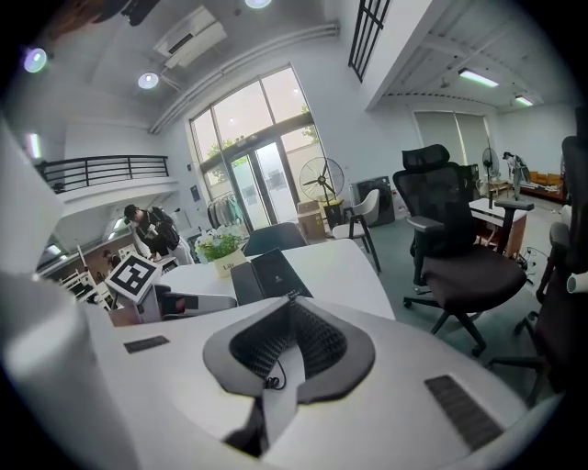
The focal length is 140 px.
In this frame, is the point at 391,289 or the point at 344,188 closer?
the point at 391,289

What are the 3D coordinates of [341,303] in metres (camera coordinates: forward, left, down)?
(0.232, -0.087, 0.135)

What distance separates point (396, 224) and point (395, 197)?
1.728 feet

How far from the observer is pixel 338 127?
8.355ft

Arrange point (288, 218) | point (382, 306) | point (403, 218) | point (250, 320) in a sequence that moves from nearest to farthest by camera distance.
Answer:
point (250, 320) → point (382, 306) → point (403, 218) → point (288, 218)

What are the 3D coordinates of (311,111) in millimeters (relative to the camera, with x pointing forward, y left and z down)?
(2543, -392, -2687)

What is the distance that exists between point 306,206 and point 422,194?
2491 millimetres

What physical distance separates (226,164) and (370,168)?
12.236ft

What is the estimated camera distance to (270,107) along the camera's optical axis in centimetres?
289.7

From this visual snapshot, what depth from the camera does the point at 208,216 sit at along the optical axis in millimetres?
3468

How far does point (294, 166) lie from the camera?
3311 mm

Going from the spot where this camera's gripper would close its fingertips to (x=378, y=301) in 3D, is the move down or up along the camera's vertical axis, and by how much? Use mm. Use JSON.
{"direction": "down", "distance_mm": 71}

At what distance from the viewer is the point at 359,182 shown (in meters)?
2.23

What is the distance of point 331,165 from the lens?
8.662ft

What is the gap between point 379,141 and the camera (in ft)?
7.97

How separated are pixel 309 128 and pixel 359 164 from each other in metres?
1.53

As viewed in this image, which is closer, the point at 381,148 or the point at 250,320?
the point at 250,320

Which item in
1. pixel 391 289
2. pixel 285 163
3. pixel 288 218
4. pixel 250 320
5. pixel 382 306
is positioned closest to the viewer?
pixel 250 320

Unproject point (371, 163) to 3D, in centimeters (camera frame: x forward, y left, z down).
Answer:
(263.3, -168.3, -146.3)

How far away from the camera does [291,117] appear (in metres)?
2.88

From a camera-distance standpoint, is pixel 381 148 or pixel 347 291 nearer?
pixel 347 291

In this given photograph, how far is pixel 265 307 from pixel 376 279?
0.855 ft

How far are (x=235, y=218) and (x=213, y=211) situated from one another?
2.260ft

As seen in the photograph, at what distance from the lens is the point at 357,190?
225.7 cm

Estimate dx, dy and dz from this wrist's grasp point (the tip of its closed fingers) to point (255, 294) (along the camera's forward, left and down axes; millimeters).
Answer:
(121, 61, 59)

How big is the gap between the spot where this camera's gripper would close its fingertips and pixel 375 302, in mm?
193

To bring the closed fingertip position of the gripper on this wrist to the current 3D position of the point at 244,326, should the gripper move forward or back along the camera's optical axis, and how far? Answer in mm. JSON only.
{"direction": "back", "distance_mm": 44}
